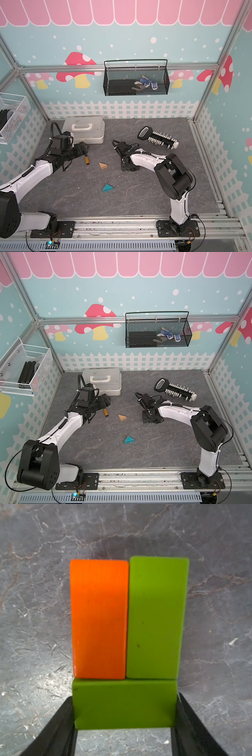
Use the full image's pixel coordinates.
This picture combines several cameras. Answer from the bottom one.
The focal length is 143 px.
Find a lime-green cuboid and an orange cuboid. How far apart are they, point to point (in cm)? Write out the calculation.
Lime-green cuboid: pixel (157, 617), depth ≈ 7.8 cm
Orange cuboid: pixel (99, 619), depth ≈ 7.7 cm
Difference in the image plane ≈ 3.1 cm
Depth difference = 7.8 − 7.7 = 0.1 cm
Straight-line distance = √(difference in the image plane² + depth difference²) = √(3.1² + 0.1²) = 3.1 cm
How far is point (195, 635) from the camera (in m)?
0.110
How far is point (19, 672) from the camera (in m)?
0.113
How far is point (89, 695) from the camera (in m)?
0.083
